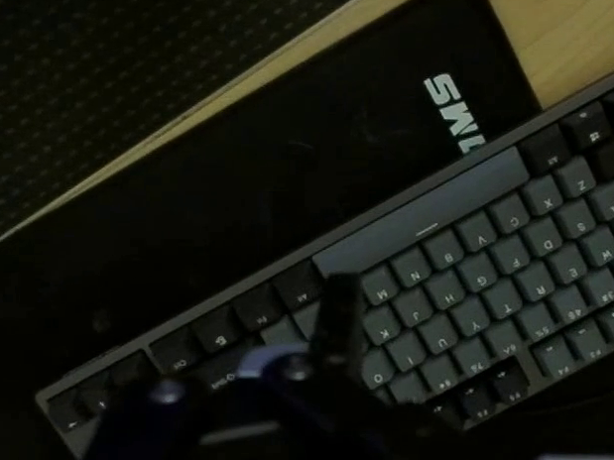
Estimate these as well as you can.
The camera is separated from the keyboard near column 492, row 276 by 362 millimeters.
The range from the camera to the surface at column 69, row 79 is 406 millimeters.
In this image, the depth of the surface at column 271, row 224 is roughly 393 millimeters.
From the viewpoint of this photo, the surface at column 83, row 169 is 415 millimeters away.
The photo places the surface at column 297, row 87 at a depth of 374 millimeters.
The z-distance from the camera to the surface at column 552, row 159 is 346 millimeters.
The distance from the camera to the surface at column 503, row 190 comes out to 353 millimeters.
